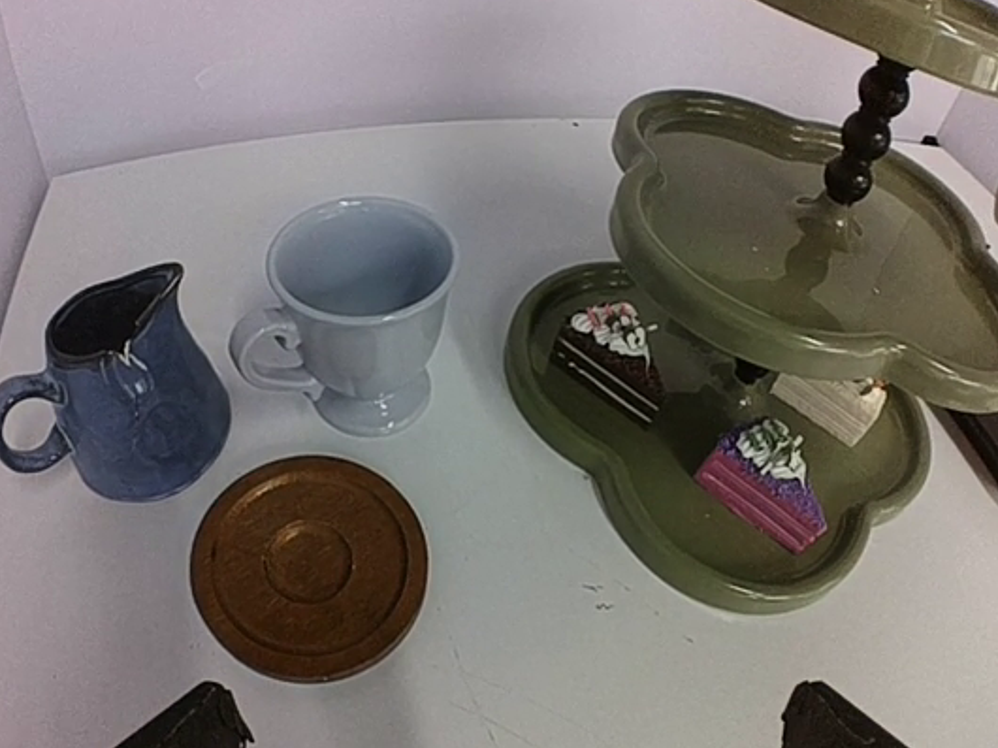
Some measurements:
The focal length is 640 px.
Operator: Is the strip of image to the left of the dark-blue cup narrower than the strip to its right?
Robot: yes
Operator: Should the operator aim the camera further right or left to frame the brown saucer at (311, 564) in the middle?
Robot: left
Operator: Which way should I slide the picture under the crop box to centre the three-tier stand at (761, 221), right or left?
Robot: left
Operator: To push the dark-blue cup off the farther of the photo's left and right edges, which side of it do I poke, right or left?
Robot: left
